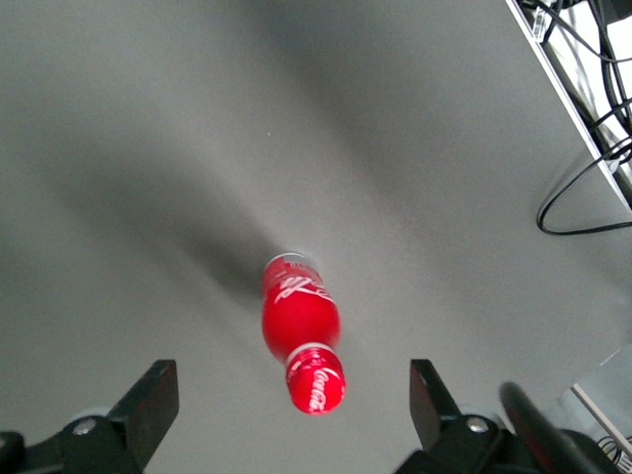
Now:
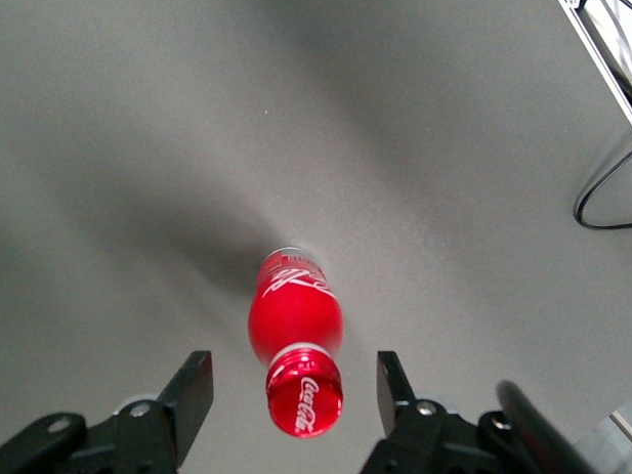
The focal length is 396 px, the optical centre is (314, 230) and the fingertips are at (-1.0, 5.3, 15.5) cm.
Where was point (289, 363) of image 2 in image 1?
[304, 360]
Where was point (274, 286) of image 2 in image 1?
[283, 293]
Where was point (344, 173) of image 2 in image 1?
[338, 188]
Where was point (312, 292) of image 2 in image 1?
[316, 299]
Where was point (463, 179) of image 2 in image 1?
[442, 192]
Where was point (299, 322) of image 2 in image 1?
[308, 326]
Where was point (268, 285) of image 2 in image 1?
[278, 292]
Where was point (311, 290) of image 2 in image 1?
[315, 297]
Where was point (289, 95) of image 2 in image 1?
[287, 118]
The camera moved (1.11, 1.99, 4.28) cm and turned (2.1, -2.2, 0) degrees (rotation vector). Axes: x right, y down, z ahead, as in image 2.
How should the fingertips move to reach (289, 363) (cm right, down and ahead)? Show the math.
Match in image 1: (304, 360)
Lens distortion: small
With the camera's turn undone = (304, 360) rotated by (-2.1, 2.2, 0) degrees = (319, 376)
Disparity in x = 319 - 289 = 30 px
Pixels from centre = 319 - 314 = 5 px
Depth = (focal length · move right - pixels from centre · move ahead) / disparity = (396 · 1.11 - 5 · 4.28) / 30 = (439.56 - 21.4) / 30 = 418.16 / 30 = 13.9 cm
Right of the camera = (x - centre x) · depth / focal length = (289 - 314) · 13.9 / 396 = -0.9 cm
Down from the camera = (y - centre y) · depth / focal length = (363 - 230) · 13.9 / 396 = 4.7 cm
From the fingertips = (right, down, depth) - fingertips = (-0.9, 4.7, 13.9) - (-1.0, 5.3, 15.5) = (0.1, -0.6, -1.6) cm
Between the fingers? yes
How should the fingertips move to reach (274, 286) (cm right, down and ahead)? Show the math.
Match in image 1: (283, 293)
Lens distortion: small
With the camera's turn undone = (283, 293) rotated by (-2.1, 2.2, 0) degrees = (298, 308)
Disparity in x = 298 - 274 = 24 px
Pixels from centre = 298 - 314 = -16 px
Depth = (focal length · move right - pixels from centre · move ahead) / disparity = (396 · 1.11 - (-16) · 4.28) / 24 = (439.56 - (-68.48)) / 24 = 508.04 / 24 = 21.2 cm
Right of the camera = (x - centre x) · depth / focal length = (274 - 314) · 21.2 / 396 = -2.1 cm
Down from the camera = (y - centre y) · depth / focal length = (286 - 230) · 21.2 / 396 = 3.0 cm
From the fingertips = (right, down, depth) - fingertips = (-2.1, 3.0, 21.2) - (-1.0, 5.3, 15.5) = (-1.1, -2.3, 5.7) cm
Between the fingers? no
